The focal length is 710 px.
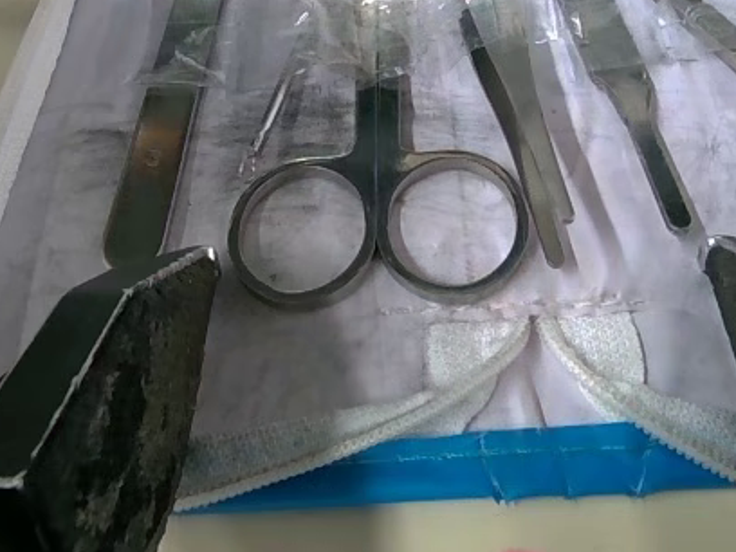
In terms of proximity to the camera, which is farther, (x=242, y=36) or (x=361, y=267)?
(x=242, y=36)

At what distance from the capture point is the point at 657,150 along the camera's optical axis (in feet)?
0.36

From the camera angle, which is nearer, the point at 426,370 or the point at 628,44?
the point at 426,370

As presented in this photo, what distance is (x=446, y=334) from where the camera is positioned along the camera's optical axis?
0.10 metres

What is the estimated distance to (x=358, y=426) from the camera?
9.3 centimetres

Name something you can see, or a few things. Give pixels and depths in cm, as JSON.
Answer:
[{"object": "scissors", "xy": [377, 183], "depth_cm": 11.1}]

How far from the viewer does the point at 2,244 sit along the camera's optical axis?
10.5 centimetres

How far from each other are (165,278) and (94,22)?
0.08 m

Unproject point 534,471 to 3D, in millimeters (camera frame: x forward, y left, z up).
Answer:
(91, -21, -25)

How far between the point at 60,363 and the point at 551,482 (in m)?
0.06

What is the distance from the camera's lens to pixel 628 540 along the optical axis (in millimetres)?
88

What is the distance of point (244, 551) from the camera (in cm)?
9.0

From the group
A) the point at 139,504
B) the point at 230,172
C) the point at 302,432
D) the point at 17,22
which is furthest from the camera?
the point at 17,22

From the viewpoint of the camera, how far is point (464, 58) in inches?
4.85

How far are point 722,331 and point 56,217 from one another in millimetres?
101

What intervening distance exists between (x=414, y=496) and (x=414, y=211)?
42 mm

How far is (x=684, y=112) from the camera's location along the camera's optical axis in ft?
0.38

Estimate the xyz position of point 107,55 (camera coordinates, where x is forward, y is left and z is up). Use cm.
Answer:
(12.9, 4.8, 4.1)
